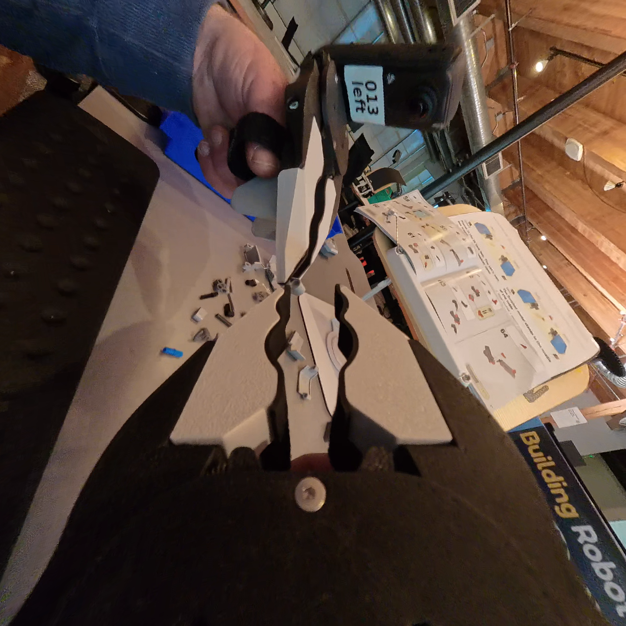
Would you say the spot at pixel <155, 403> is behind the spot at pixel <26, 235>, depth-wise, from the camera's view?
no

In the actual world, the spot at pixel <488, 141> is how far from the spot at pixel <329, 7>?
approx. 363.7 cm

How far apart, point to point, are the spot at pixel <78, 227> and the spot at pixel <26, 235>?
approx. 3.1 cm

Can you tell me whether the spot at pixel <488, 141> or the spot at pixel <428, 118> is closer to the camera?
the spot at pixel <428, 118>

Between the spot at pixel <498, 109> and the spot at pixel <155, 403>, how far is it?
approx. 665.3 cm

What's farther from the viewpoint: the spot at pixel <329, 7> or the spot at pixel <78, 227>?
the spot at pixel <329, 7>

Distance of the spot at pixel <498, 109> from the lens?
approx. 460.0 cm

